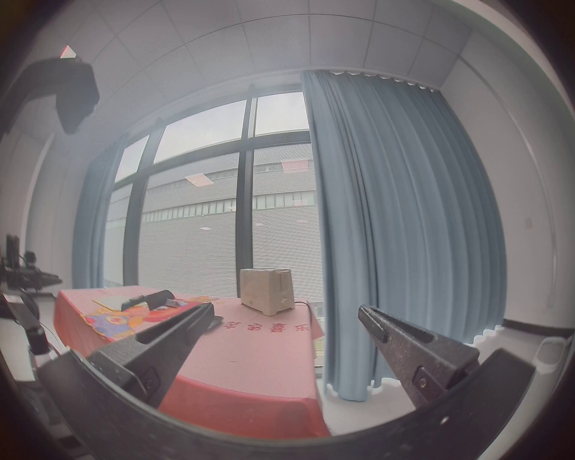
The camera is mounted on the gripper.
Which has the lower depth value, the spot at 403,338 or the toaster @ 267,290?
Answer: Closer: the spot at 403,338
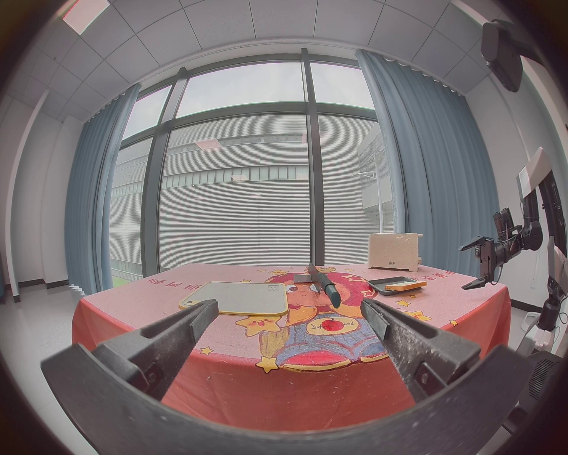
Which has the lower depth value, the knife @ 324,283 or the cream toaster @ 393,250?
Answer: Closer: the knife
